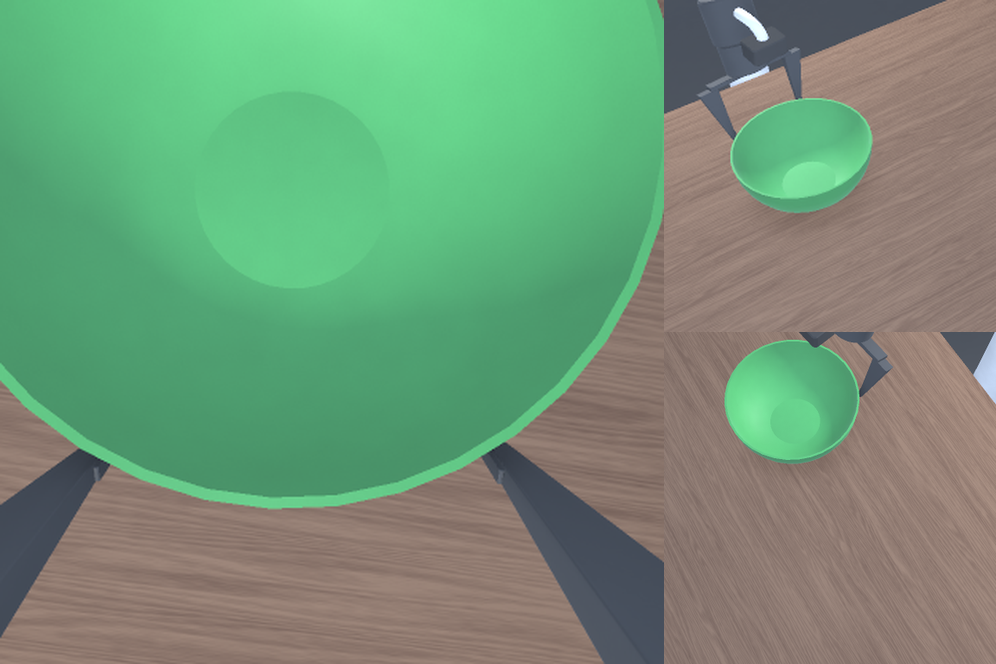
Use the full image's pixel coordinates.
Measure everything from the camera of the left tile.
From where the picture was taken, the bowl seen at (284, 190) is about 197 millimetres away.
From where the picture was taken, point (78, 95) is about 161 millimetres away.
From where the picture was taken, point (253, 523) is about 210 millimetres away.
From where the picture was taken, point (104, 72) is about 165 millimetres away.
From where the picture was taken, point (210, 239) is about 196 millimetres away.
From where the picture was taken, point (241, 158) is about 194 millimetres away.
